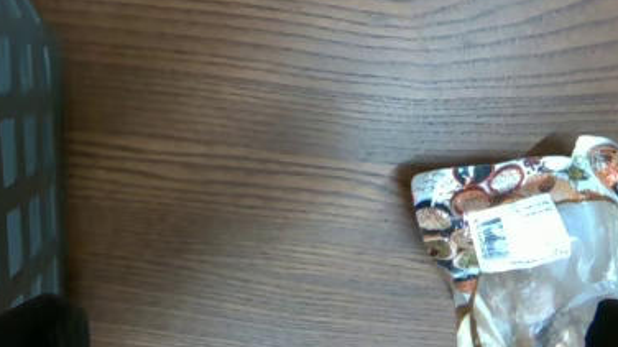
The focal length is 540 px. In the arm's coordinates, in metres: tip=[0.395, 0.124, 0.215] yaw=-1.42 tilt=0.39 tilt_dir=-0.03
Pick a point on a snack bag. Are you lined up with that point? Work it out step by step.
Snack bag: at (538, 226)
Going straight down, the gripper lands at: (304, 163)
Gap right in the picture ≈ 0.126 m
Gap up in the picture ≈ -0.029 m
Picture right, in the arm's axes = (cos(yaw), sin(yaw)) = (cos(-1.42), sin(-1.42)) = (0.150, -0.989)
Picture up, in the arm's axes = (-sin(yaw), cos(yaw)) = (0.989, 0.150)
Move = gap right · picture right + gap up · picture up = 0.126 · (0.150, -0.989) + (-0.029) · (0.989, 0.150) = (-0.010, -0.129) m
New position = tip + move = (0.395, 0.124) + (-0.010, -0.129) = (0.385, -0.005) m
Length of the move = √((-0.010)² + (-0.129)²) = 0.129 m
Lined up (within 0.02 m)? 0.129 ≥ 0.02, so no
